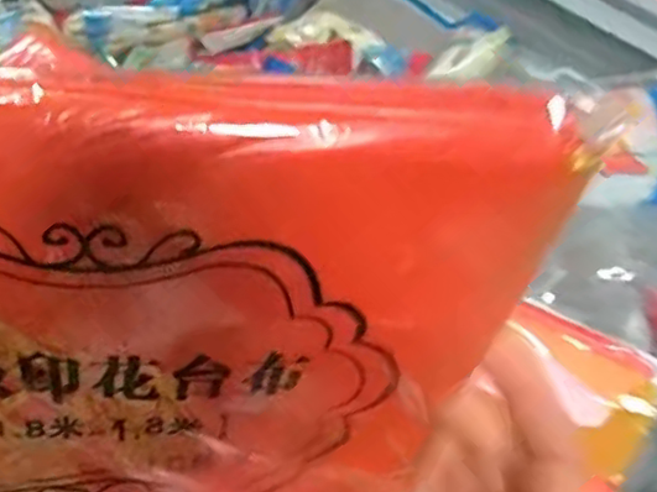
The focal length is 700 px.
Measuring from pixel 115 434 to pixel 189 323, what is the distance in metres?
0.052

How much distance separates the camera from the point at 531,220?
19.7 centimetres

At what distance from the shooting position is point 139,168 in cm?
16.3

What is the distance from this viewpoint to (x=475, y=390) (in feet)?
0.830

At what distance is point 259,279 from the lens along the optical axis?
0.186 m

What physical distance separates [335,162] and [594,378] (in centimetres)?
31.0

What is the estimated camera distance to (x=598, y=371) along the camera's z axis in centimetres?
44.1

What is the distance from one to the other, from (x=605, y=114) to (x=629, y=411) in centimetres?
24.6

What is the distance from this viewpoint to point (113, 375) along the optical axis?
0.193 meters

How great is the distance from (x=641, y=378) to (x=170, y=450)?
1.043 ft

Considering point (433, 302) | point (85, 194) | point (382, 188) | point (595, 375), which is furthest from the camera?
point (595, 375)

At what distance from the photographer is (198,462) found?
0.744 ft

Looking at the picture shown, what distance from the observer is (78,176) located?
16.0cm

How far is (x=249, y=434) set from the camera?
22.4 cm

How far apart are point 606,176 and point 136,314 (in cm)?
45.9

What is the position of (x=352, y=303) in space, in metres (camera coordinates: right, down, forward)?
(0.005, 0.017, 0.199)

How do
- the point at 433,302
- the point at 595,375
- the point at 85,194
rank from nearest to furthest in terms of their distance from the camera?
the point at 85,194
the point at 433,302
the point at 595,375

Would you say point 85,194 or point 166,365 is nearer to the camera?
point 85,194

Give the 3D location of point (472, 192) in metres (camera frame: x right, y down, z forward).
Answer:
(0.033, -0.012, 0.189)

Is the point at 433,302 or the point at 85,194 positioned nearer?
the point at 85,194

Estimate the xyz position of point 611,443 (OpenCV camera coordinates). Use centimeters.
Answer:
(14.9, 11.1, 42.4)

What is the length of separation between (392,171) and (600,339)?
310mm

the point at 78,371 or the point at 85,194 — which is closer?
the point at 85,194
